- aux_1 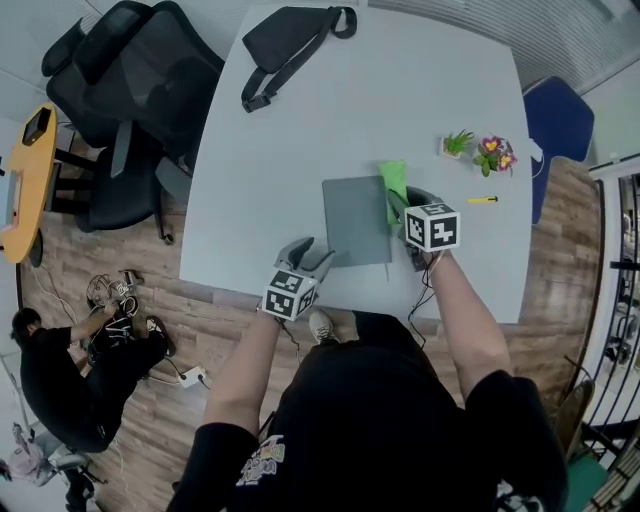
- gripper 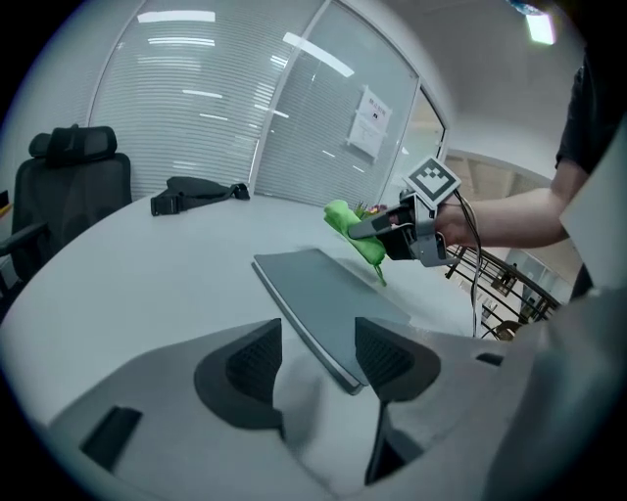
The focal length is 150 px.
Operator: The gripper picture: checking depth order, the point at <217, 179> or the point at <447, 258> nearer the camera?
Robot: The point at <447, 258>
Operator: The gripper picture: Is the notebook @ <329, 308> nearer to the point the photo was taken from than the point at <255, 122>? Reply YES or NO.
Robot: YES
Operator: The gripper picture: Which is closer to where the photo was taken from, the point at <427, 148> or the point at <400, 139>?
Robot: The point at <400, 139>
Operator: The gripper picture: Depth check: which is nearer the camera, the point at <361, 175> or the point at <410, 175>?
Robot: The point at <410, 175>
